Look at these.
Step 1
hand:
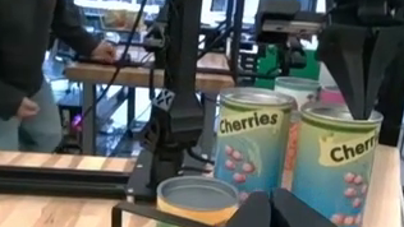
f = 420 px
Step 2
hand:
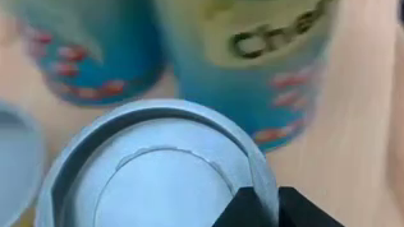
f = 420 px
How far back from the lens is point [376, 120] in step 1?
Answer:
32.5 cm.
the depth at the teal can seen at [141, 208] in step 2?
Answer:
11.2 cm.
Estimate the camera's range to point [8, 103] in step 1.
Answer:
120.1 cm.
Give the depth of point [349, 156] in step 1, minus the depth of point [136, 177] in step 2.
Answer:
20.1 cm.
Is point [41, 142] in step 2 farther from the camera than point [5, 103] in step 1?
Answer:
No.
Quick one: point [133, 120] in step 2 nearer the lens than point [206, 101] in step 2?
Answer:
Yes.
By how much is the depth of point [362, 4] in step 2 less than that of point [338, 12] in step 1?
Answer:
12.5 cm.
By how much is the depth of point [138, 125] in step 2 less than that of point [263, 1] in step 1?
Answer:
23.3 cm.
